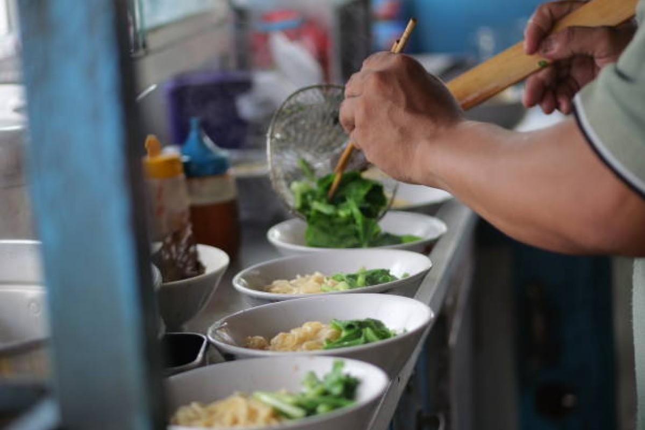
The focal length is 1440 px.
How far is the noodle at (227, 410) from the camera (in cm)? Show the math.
Edges: (171, 419), (278, 414)
Real size: about 7.7 cm
Size in pixels = sqrt((278 - 171)^2 + (419 - 414)^2) = 107 px
Distance = focal length * real size / size in pixels = 1440 * 7.7 / 107 = 103.6 cm
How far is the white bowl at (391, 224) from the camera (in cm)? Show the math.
Edges: (267, 233), (446, 231)
Real size: about 19.6 cm
Size in pixels = sqrt((446 - 267)^2 + (233 - 231)^2) = 179 px
Distance = focal length * real size / size in pixels = 1440 * 19.6 / 179 = 157.7 cm
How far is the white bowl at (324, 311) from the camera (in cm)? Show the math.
Edges: (215, 322), (415, 348)
Real size: about 17.2 cm
Size in pixels = sqrt((415 - 215)^2 + (348 - 322)^2) = 202 px
Distance = focal length * real size / size in pixels = 1440 * 17.2 / 202 = 122.6 cm
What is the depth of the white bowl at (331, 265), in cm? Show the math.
Edges: (232, 280), (430, 269)
Real size: about 19.6 cm
Size in pixels = sqrt((430 - 232)^2 + (280 - 269)^2) = 198 px
Distance = focal length * real size / size in pixels = 1440 * 19.6 / 198 = 142.5 cm
